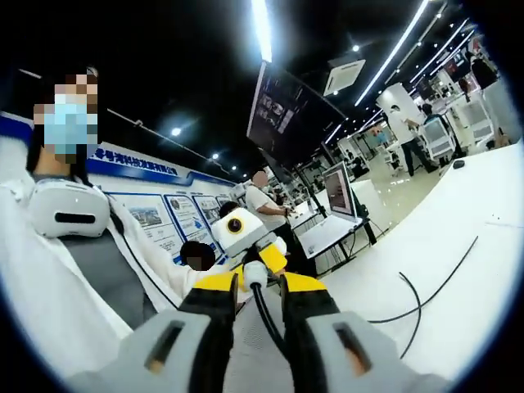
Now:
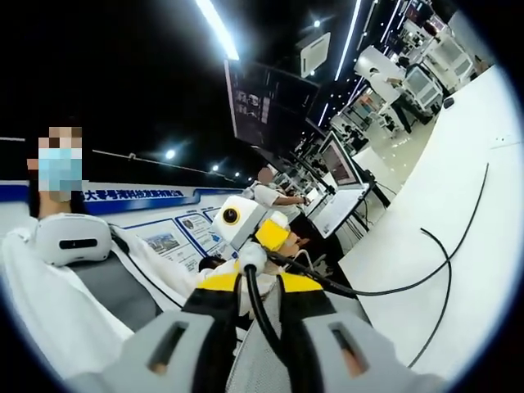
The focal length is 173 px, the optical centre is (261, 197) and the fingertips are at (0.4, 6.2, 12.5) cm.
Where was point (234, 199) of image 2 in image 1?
[241, 210]
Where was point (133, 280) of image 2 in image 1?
[125, 263]
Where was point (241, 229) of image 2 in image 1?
[241, 240]
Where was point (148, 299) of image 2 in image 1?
[137, 284]
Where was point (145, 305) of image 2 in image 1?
[133, 291]
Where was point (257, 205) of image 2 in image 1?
[260, 224]
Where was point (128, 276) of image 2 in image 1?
[120, 258]
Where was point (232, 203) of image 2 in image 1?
[239, 214]
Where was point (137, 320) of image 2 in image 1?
[127, 307]
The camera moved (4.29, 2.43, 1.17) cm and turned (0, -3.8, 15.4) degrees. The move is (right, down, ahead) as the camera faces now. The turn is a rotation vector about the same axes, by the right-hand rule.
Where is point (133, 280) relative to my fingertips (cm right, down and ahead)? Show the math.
Match in image 1: (125, 263)
Lens distortion: too large to triangulate
Depth by eye ≈ 21.1 cm
Right of the camera ≈ -21.9 cm
Down from the camera ≈ 14.3 cm
From the fingertips = (right, down, depth) - fingertips = (-21.9, 14.3, 21.1) - (0.4, 6.2, 12.5) = (-22.3, 8.1, 8.6) cm
Between the fingers? no
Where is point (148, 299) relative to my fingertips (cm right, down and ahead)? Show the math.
Match in image 1: (137, 284)
Lens distortion: too large to triangulate
Depth by eye ≈ 20.3 cm
Right of the camera ≈ -18.6 cm
Down from the camera ≈ 16.9 cm
From the fingertips = (right, down, depth) - fingertips = (-18.6, 16.9, 20.3) - (0.4, 6.2, 12.5) = (-19.0, 10.7, 7.8) cm
Between the fingers? no
